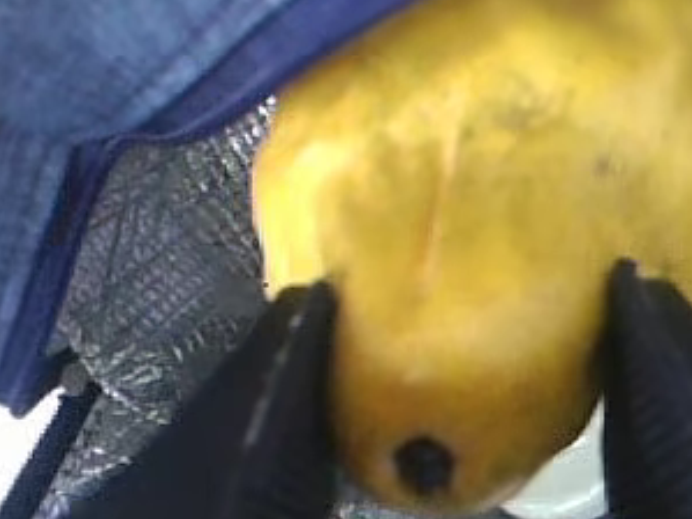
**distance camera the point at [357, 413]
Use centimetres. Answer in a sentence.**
The point at [357, 413] lies at roughly 11.1 centimeters from the camera.

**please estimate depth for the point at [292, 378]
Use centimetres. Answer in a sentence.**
The depth of the point at [292, 378] is 9.8 centimeters.

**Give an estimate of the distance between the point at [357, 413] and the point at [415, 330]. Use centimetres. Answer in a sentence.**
Measured point to point, the point at [357, 413] and the point at [415, 330] are 1.0 centimeters apart.

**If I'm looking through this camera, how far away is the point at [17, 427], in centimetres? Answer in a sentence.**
The point at [17, 427] is at a depth of 44.9 centimeters.

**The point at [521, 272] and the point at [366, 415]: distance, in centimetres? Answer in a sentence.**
The actual distance between the point at [521, 272] and the point at [366, 415] is close to 2.0 centimeters.

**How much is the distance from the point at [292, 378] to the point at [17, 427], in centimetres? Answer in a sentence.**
A string stretched from the point at [292, 378] to the point at [17, 427] would measure 37.2 centimeters.

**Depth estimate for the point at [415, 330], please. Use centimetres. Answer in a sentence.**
The distance between the lens and the point at [415, 330] is 10.8 centimeters.

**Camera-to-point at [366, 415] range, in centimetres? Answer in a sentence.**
The point at [366, 415] is at a depth of 11.0 centimeters.

